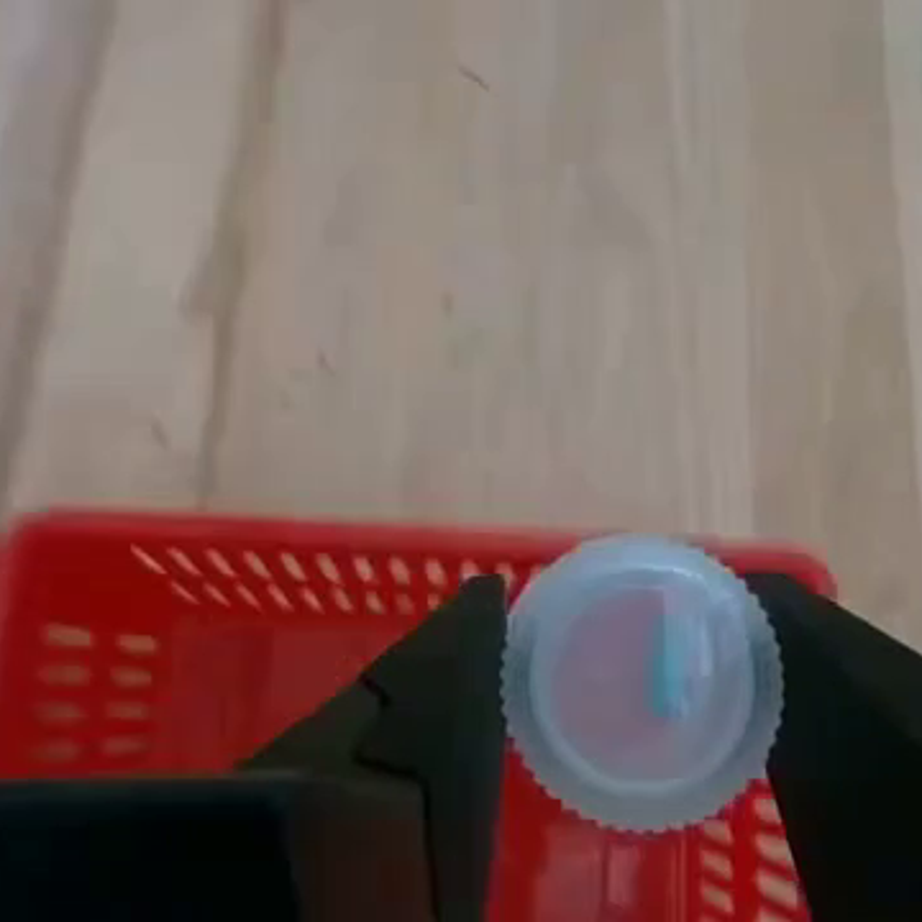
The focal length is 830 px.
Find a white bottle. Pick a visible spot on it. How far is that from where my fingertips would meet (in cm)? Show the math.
Where the fingertips would meet: at (625, 606), depth ≈ 10.9 cm
White bottle: at (641, 677), depth ≈ 9.0 cm
Ahead = object depth - fingertip depth = 9.0 - 10.9 = -1.9 cm
Right of the fingertips ≈ 0.0 cm
Down from the fingertips ≈ 0.4 cm
Total distance = √(ahead² + right² + down²) = √((-1.9)² + 0.0² + 0.4²) = 1.9 cm
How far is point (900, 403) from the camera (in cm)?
23.0
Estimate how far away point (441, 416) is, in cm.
21.7
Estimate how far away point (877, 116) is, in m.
0.256
